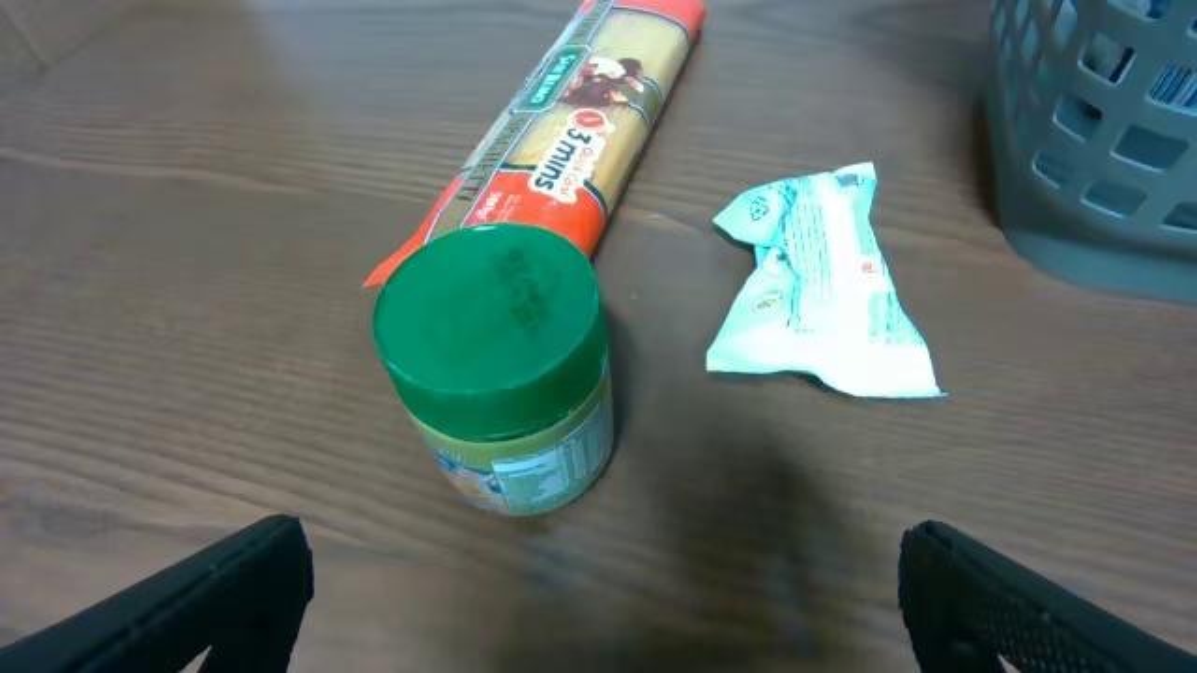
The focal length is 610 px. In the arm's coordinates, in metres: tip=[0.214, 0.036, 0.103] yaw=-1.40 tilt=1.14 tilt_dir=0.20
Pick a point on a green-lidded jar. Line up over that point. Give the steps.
Green-lidded jar: at (489, 311)
Going straight down, the gripper lands: below the image
Gap right in the image ≈ -0.033 m
Gap up in the image ≈ 0.080 m
Image right, in the arm's axes = (cos(yaw), sin(yaw)) = (cos(-1.40), sin(-1.40)) = (0.170, -0.985)
Image up, in the arm's axes = (-sin(yaw), cos(yaw)) = (0.985, 0.170)
Move = gap right × image right + gap up × image up = -0.033 × (0.170, -0.985) + 0.080 × (0.985, 0.170) = (0.073, 0.046) m
Goal = tip + move = (0.214, 0.036) + (0.073, 0.046) = (0.287, 0.082) m
Distance to move = √(0.073² + 0.046²) = 0.086 m
Lined up before the move (within 0.02 m)? 0.086 ≥ 0.02, so no
